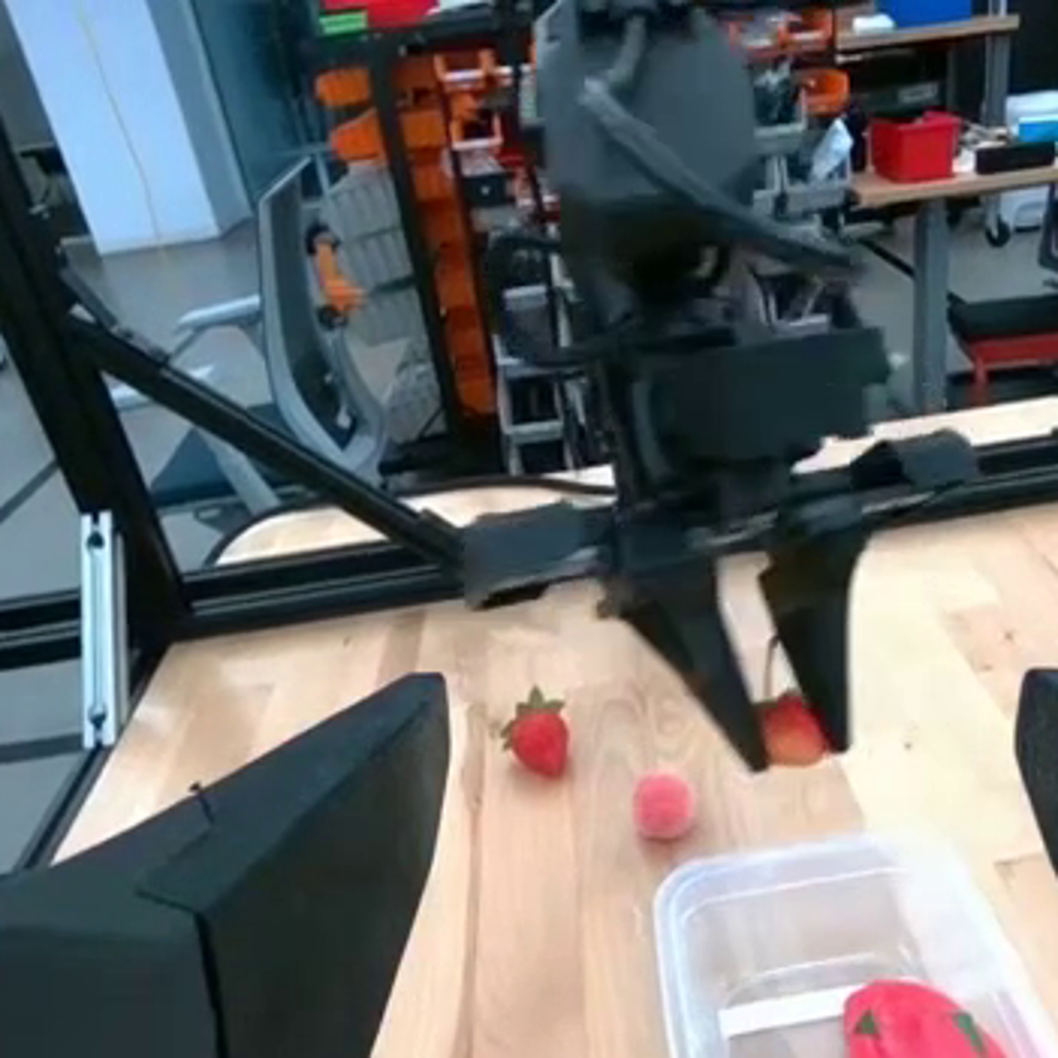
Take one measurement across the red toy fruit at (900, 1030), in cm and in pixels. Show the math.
Actual size ~ 4.4 cm
Endpoints: (848, 1030), (981, 1030)
Apparent size = 981 - 848 = 133 px
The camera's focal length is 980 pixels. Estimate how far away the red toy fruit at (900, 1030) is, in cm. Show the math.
Depth = focal length * actual size / apparent size = 980 * 4.4 / 133 = 32.4 cm
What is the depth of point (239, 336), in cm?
228.9
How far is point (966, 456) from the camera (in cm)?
34.0
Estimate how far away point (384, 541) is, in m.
0.734
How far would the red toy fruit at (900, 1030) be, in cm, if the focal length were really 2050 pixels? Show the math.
Depth = focal length * actual size / apparent size = 2050 * 4.4 / 133 = 67.8 cm
